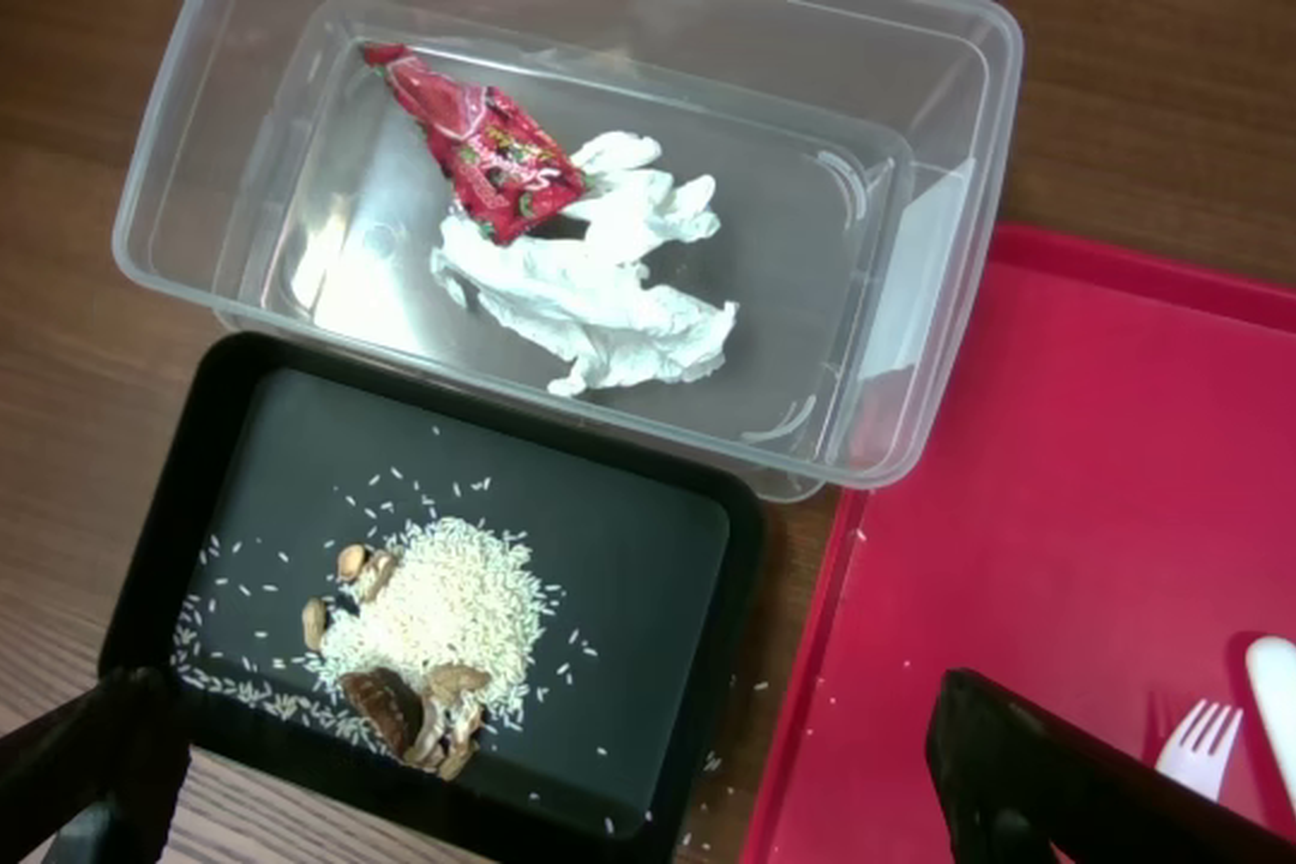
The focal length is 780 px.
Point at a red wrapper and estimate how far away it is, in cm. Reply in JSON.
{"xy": [517, 181], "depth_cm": 36.2}
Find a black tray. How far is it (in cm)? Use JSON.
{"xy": [303, 423], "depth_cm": 39.2}
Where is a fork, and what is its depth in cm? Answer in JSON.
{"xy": [1194, 757], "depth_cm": 33.3}
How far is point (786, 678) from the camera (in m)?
0.360
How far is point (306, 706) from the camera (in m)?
0.377
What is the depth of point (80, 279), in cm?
41.8
